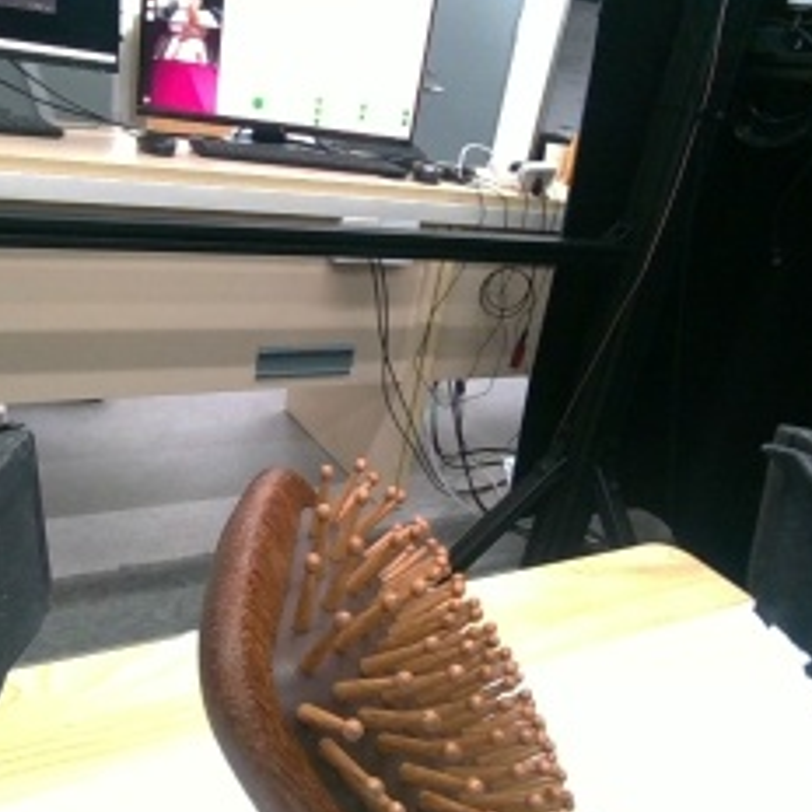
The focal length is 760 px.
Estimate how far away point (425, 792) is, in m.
0.125
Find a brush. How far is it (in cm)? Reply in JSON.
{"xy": [379, 726], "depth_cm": 12.2}
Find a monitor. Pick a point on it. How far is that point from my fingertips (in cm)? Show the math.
Where the fingertips would meet: at (381, 463), depth ~ 11.4 cm
Monitor: at (274, 64), depth ~ 156.9 cm
Forward = object depth - fingertip depth = 156.9 - 11.4 = 145.5 cm
Right of the fingertips ~ -9.7 cm
Down from the fingertips ~ -73.0 cm
Total distance = sqrt(forward**2 + right**2 + down**2) = sqrt(145.5**2 + (-9.7)**2 + (-73.0)**2) = 163.1 cm
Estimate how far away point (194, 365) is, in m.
1.441
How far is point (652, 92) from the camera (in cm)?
122.4
